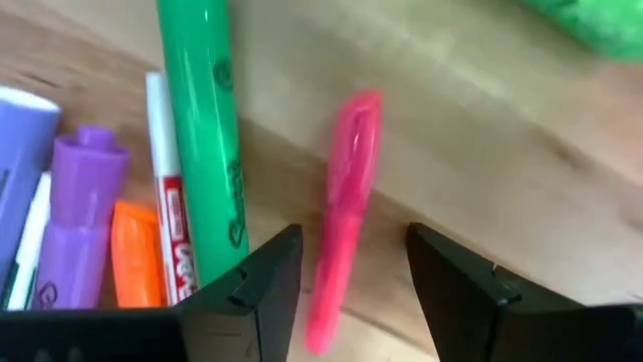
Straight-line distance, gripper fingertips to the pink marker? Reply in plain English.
I estimate 1.6 cm.
